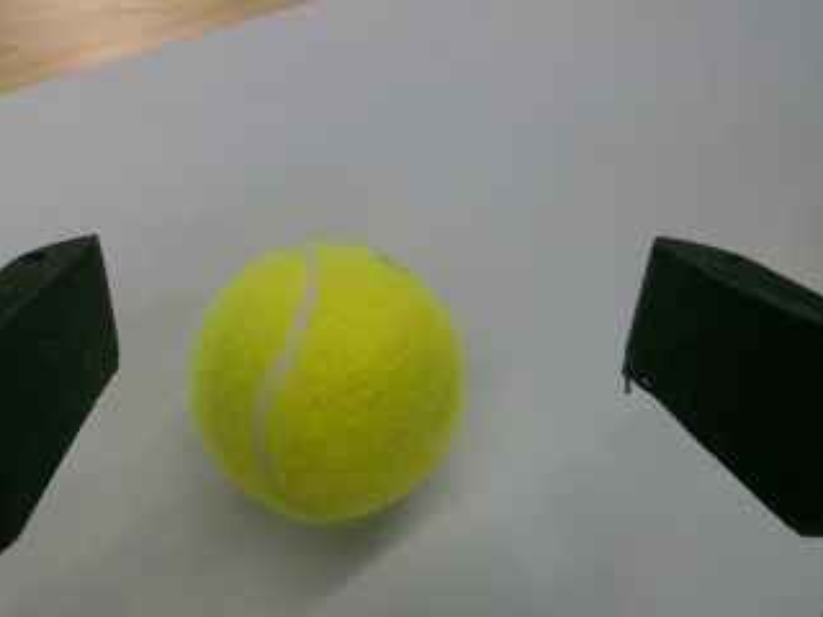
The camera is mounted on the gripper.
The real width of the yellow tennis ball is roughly six centimetres.
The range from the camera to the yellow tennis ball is eleven centimetres.
